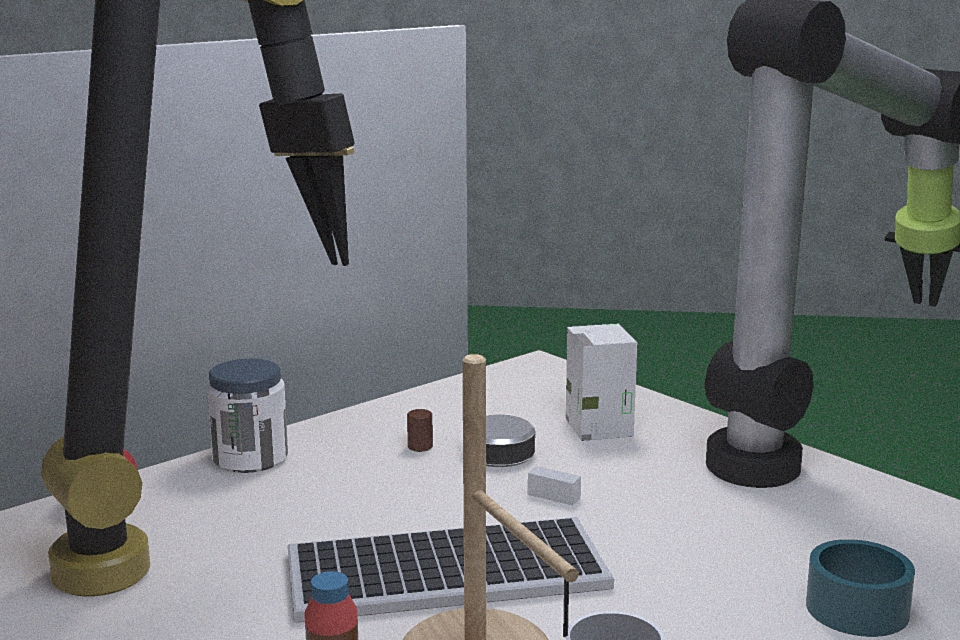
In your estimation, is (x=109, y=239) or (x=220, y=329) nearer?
(x=109, y=239)

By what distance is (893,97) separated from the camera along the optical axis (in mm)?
1370

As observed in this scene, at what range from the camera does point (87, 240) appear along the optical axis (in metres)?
1.096

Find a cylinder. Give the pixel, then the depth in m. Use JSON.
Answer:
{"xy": [420, 430], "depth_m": 1.465}

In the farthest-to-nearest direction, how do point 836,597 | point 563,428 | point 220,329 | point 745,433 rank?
point 220,329, point 563,428, point 745,433, point 836,597

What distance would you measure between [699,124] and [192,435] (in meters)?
2.927

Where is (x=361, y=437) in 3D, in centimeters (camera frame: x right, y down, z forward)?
(-14.7, 14.6, 151.7)

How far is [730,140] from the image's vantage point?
166.89 inches

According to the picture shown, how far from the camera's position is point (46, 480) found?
1.163 m

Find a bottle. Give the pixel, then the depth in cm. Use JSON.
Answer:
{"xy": [331, 609], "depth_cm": 99.0}

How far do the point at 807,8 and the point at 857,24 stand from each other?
307.2 cm

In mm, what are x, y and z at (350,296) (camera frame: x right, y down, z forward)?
(-190, -35, 1800)

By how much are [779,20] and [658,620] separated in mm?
607

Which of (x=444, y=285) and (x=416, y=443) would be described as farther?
(x=444, y=285)

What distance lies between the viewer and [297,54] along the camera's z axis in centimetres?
118.2

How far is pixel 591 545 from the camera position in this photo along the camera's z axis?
48.05 inches

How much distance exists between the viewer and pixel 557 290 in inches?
176.06

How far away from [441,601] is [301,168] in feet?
1.485

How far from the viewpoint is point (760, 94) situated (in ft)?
4.197
